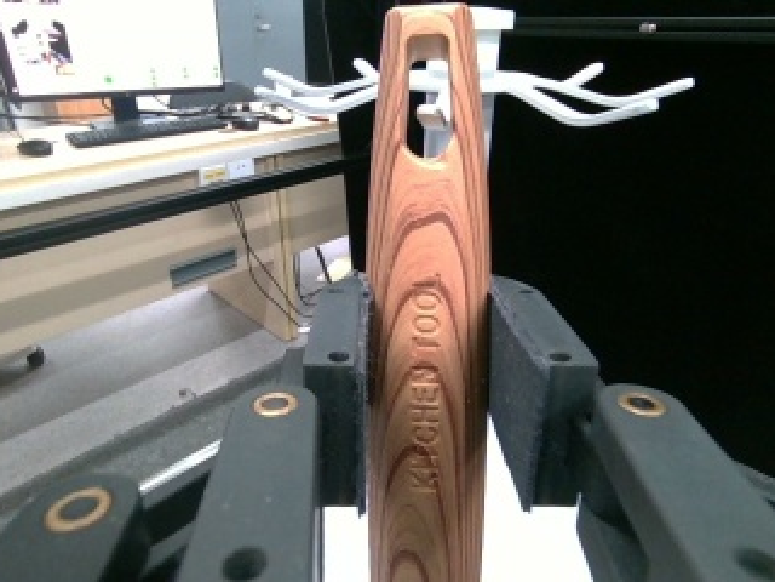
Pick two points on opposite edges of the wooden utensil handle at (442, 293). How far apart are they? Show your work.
Physical size ~ 2.1 cm
Edge pixels: (374, 293), (485, 293)
Apparent size = 485 - 374 = 111 px
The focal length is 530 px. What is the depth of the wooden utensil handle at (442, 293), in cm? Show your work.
Distance = focal length * physical size / apparent size = 530 * 2.1 / 111 = 10.0 cm
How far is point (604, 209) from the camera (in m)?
1.057
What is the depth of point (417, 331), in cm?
9.7
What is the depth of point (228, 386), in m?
1.679
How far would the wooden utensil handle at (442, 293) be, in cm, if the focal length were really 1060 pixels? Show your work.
Distance = focal length * physical size / apparent size = 1060 * 2.1 / 111 = 20.1 cm
